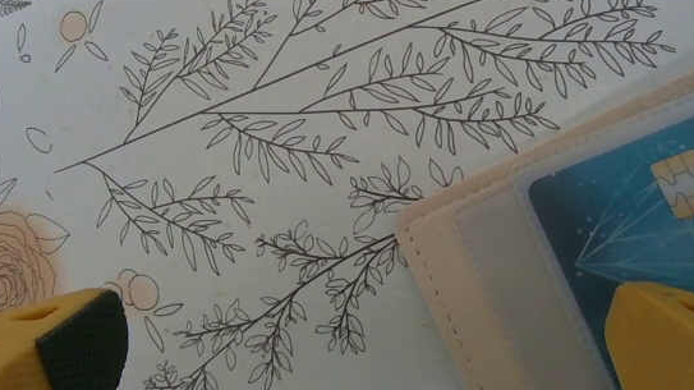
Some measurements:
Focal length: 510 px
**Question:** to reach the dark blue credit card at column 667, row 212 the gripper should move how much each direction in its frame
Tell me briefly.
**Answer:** 2.4 inches to the right, 0.5 inches up and 0.5 inches forward.

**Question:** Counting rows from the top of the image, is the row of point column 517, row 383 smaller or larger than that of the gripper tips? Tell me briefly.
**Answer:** The row number is larger for point column 517, row 383.

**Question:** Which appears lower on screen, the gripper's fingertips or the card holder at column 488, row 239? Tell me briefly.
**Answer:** The gripper's fingertips are lower in the camera image.

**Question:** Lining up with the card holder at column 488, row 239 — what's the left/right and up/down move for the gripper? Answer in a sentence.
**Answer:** The offset is 1.1 inches to the right and 0.1 inches up.

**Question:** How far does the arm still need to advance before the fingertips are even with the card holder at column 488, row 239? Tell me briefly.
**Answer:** About 0.7 inches, forward only.

